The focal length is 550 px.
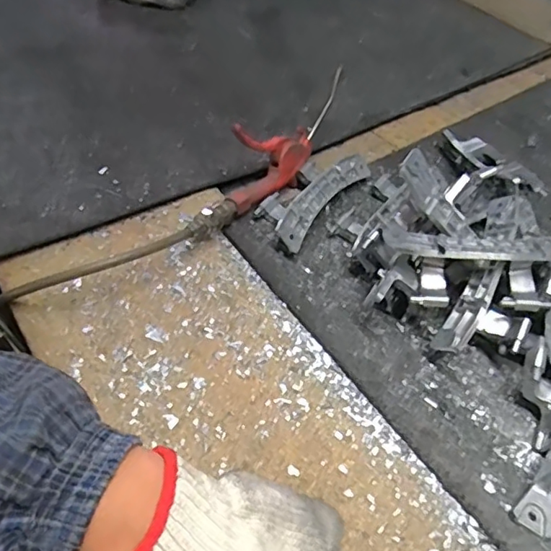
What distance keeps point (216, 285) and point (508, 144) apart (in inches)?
15.74

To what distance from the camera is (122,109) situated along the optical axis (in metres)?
0.64

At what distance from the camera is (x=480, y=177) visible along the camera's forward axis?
514mm

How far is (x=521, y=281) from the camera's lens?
0.45m

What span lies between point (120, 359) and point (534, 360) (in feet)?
1.04

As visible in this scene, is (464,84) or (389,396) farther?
(464,84)

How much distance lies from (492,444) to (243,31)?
638 mm

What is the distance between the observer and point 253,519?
0.27 m

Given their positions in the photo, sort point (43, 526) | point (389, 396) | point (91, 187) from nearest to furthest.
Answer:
point (43, 526), point (389, 396), point (91, 187)

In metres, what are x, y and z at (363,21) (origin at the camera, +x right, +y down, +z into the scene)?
(0.133, -0.382, 0.826)

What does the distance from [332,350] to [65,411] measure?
240 millimetres

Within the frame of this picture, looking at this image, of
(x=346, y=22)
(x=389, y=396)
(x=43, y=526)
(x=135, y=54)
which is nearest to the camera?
(x=43, y=526)

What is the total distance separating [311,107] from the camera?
2.219ft

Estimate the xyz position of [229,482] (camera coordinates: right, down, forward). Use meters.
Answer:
(-0.024, 0.107, 0.284)

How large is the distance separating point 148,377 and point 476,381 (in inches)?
10.49

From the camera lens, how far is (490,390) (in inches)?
17.60

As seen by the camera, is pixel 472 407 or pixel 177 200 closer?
pixel 472 407

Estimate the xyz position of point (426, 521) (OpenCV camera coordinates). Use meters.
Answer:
(0.102, 0.166, 0.372)

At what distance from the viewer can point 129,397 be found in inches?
16.49

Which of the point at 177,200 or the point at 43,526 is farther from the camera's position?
the point at 177,200

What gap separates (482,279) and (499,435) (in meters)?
0.12

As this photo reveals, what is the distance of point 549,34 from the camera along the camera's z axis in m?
0.84

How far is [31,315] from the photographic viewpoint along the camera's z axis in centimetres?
46.2
